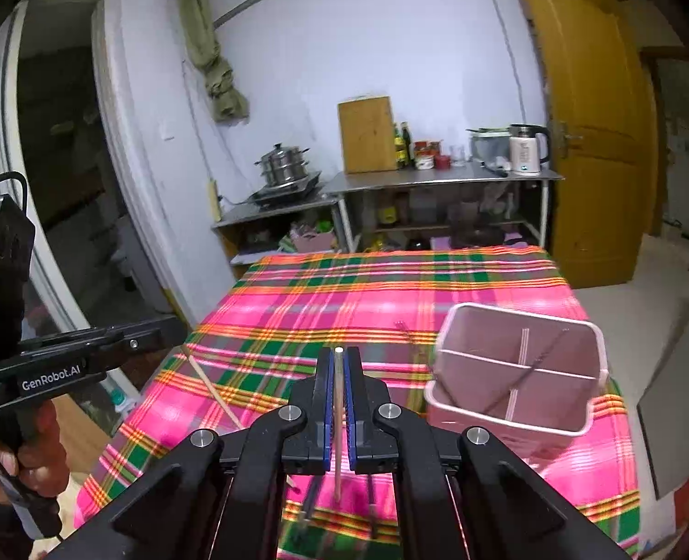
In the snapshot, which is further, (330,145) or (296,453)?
(330,145)

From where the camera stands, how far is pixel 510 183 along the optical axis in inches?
52.46

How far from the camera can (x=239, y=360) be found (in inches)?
17.53

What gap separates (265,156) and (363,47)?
34.49 inches

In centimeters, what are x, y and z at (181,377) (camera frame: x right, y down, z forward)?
(-29.0, 17.4, 42.6)

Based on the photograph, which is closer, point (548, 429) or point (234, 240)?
point (548, 429)

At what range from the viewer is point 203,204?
136.2 cm

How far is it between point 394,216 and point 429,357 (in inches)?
51.86

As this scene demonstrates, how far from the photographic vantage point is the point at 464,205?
1465 millimetres

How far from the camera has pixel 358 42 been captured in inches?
47.28

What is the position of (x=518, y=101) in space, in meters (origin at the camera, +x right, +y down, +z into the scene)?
(1.022, -1.039, 1.172)

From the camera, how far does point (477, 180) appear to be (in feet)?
3.561

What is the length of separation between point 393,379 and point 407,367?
2.7 centimetres

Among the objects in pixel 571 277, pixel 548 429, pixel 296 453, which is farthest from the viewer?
pixel 571 277

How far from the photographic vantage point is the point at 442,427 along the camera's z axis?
0.214m

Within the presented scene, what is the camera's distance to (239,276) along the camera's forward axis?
5.373 feet

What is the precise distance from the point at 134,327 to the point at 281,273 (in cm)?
57.5

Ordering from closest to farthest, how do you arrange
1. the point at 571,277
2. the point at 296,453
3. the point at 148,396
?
the point at 296,453 < the point at 148,396 < the point at 571,277

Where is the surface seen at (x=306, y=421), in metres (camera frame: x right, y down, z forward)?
(-0.011, 0.041, 0.075)

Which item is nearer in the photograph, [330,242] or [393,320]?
[393,320]

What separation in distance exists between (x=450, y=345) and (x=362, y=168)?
4.895 ft

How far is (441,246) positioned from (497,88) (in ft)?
3.360

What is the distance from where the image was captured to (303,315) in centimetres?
51.6
